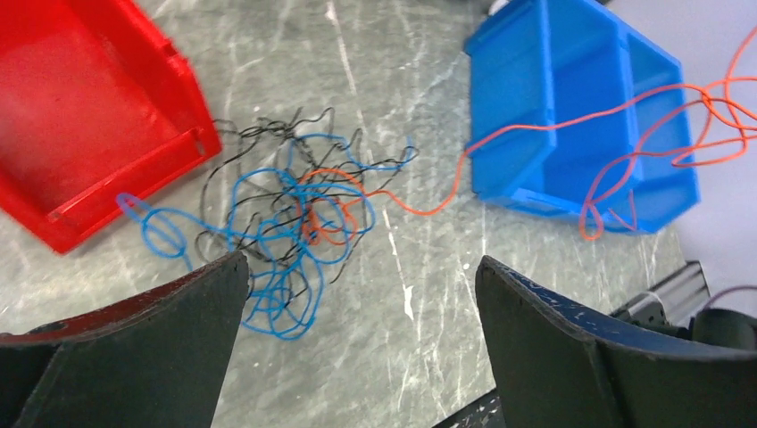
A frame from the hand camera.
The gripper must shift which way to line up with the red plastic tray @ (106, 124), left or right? left
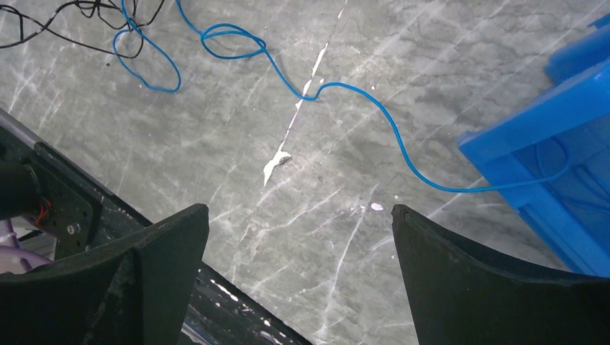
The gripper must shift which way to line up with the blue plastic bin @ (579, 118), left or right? right
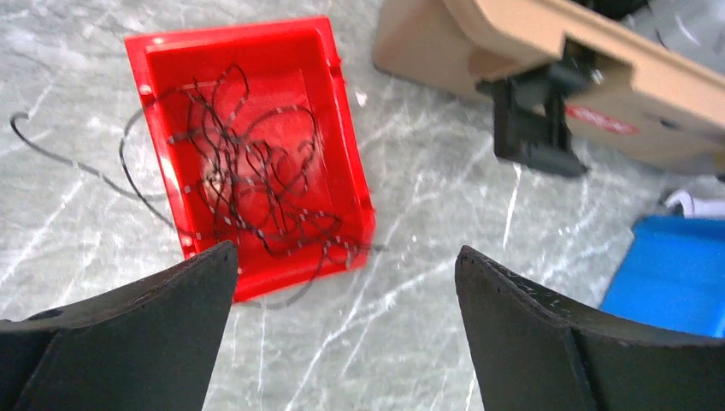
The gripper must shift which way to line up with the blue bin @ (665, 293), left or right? right
